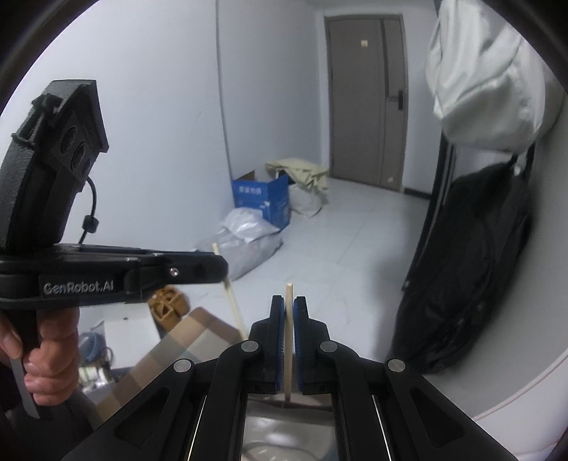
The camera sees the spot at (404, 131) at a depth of 1.743 metres.
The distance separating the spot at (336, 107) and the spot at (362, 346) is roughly 2.274 metres.
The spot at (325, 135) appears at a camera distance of 2.194 metres.
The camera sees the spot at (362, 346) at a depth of 0.767 metres.
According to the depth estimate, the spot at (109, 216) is 0.736 metres from the camera.
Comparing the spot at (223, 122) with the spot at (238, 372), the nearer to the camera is the spot at (238, 372).
